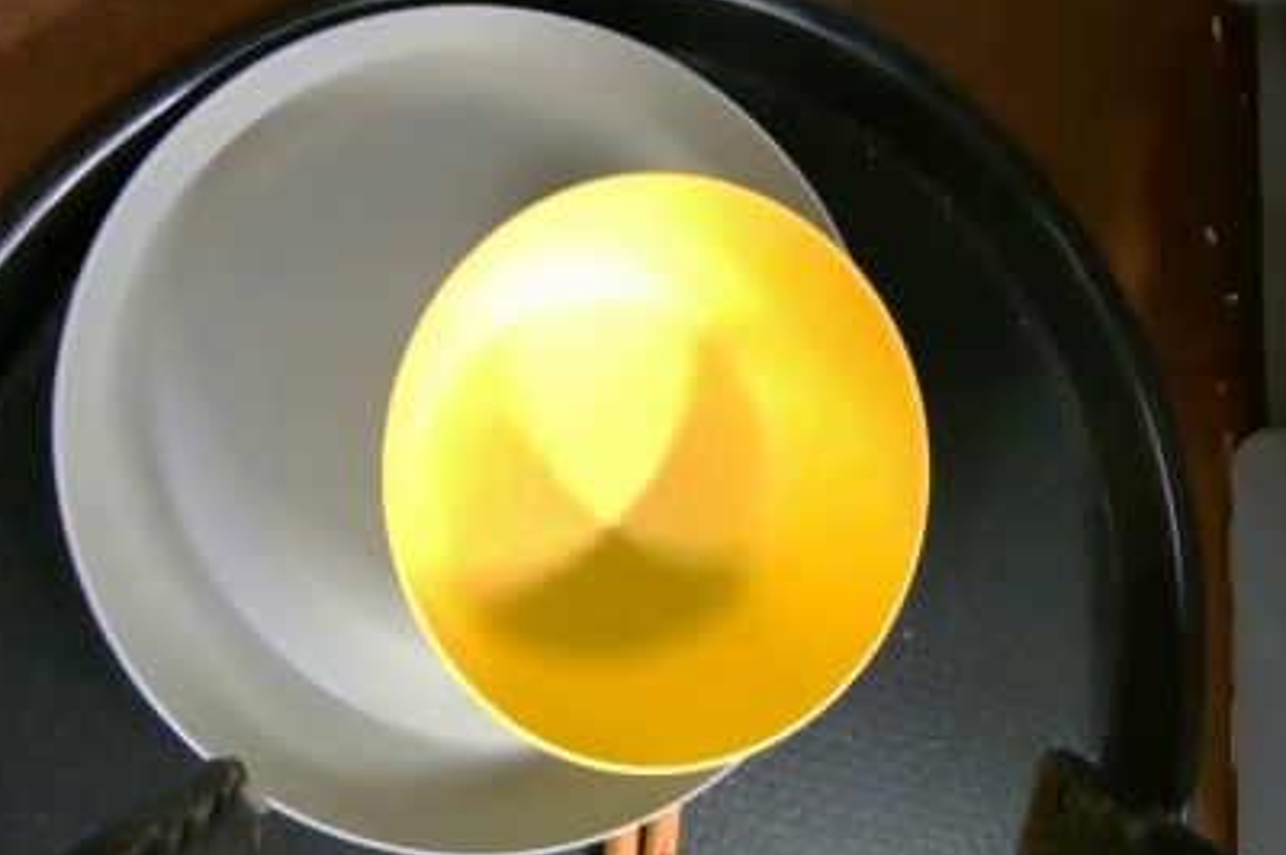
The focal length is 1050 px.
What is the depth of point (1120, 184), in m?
0.347
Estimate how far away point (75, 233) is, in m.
0.207
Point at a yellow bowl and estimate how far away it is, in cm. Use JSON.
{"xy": [657, 461], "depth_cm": 25.7}
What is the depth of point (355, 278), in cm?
23.7
